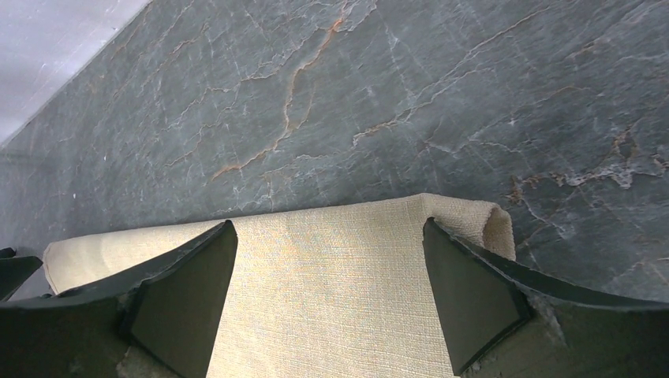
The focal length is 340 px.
Is the cloth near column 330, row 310 less than 100 mm from where the fingers end? Answer yes or no. -> yes
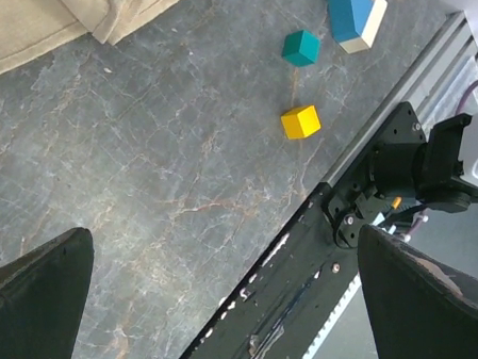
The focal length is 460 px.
Is the teal cube near column 301, row 43 less than 530 mm from where the fingers end? Answer yes or no. -> yes
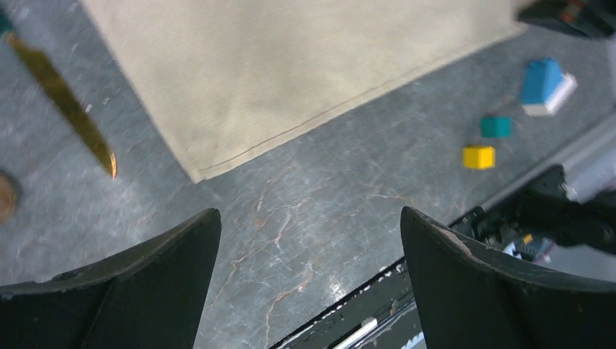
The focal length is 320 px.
Is the knife near column 33, row 57 less than 100 mm from where the fingers end? Answer yes or no. -> no
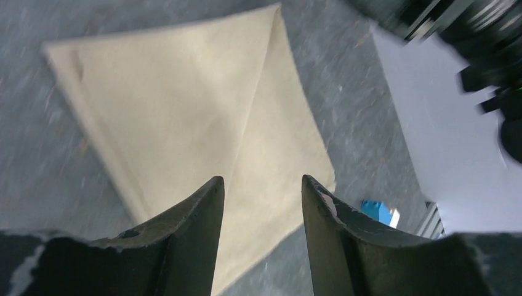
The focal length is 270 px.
Is the cloth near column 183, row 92 less than 300 mm from where the fingers end? Answer yes or no. -> yes
